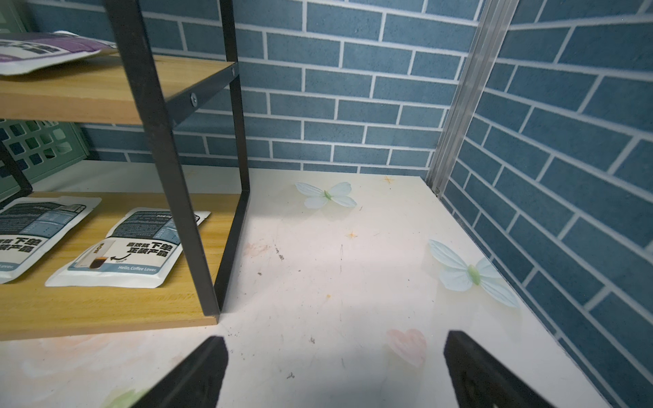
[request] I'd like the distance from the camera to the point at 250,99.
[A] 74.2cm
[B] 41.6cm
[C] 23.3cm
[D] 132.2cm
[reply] B
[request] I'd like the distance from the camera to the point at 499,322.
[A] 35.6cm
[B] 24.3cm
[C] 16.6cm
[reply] B
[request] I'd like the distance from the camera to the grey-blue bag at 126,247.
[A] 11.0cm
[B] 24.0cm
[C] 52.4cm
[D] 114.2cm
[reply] B
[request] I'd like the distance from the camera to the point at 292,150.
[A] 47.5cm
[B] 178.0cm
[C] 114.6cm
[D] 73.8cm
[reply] A
